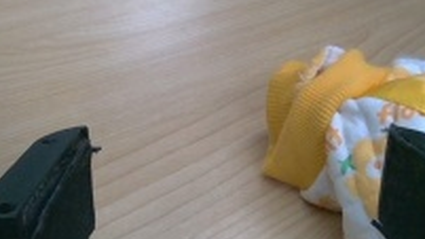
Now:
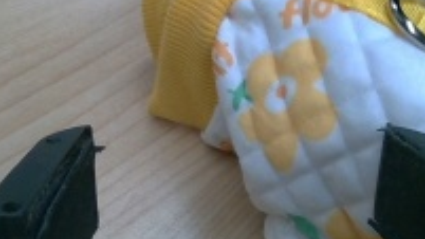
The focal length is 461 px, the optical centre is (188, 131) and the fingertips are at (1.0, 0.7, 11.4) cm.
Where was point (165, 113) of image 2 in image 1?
[277, 174]
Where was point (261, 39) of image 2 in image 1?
[363, 128]
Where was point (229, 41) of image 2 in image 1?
[339, 128]
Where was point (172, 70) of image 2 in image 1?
[290, 144]
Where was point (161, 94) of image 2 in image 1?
[277, 160]
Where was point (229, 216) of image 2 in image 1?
out of view
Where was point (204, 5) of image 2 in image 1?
[322, 102]
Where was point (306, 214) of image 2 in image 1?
out of view
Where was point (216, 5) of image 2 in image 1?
[331, 103]
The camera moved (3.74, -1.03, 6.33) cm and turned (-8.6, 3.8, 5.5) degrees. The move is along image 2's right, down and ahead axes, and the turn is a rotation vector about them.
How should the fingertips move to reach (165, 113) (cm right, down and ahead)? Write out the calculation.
In image 1: (277, 174)
Lens distortion: small
With the camera's turn undone = (277, 174) rotated by (8.6, -3.8, -5.5) degrees = (246, 97)
Parallax in x = 246 - 165 = 81 px
Pixels from centre = 246 - 188 = 58 px
Depth = (focal length * move right - pixels from centre * move ahead) / parallax = (461 * 3.74 - 58 * 6.33) / 81 = (1724.14 - 367.14) / 81 = 1357 / 81 = 16.8 cm
Right of the camera = (x - centre x) * depth / focal length = (165 - 188) * 16.8 / 461 = -0.8 cm
Down from the camera = (y - centre y) * depth / focal length = (113 - 131) * 16.8 / 461 = -0.7 cm
From the fingertips = (right, down, depth) - fingertips = (-0.8, -0.7, 16.8) - (1.0, 0.7, 11.4) = (-1.8, -1.4, 5.4) cm
Between the fingers? no
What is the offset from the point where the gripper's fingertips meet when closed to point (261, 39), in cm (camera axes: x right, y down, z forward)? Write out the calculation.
In image 1: (363, 128)
Lens distortion: small
With the camera's turn undone = (363, 128) rotated by (8.6, -3.8, -5.5) degrees = (327, 44)
Parallax in x = 327 - 261 = 66 px
Pixels from centre = 327 - 188 = 139 px
Depth = (focal length * move right - pixels from centre * move ahead) / parallax = (461 * 3.74 - 139 * 6.33) / 66 = (1724.14 - 879.87) / 66 = 844.27 / 66 = 12.8 cm
Right of the camera = (x - centre x) * depth / focal length = (261 - 188) * 12.8 / 461 = 2.0 cm
Down from the camera = (y - centre y) * depth / focal length = (39 - 131) * 12.8 / 461 = -2.6 cm
From the fingertips = (right, down, depth) - fingertips = (2.0, -2.6, 12.8) - (1.0, 0.7, 11.4) = (1.0, -3.3, 1.4) cm
Between the fingers? no
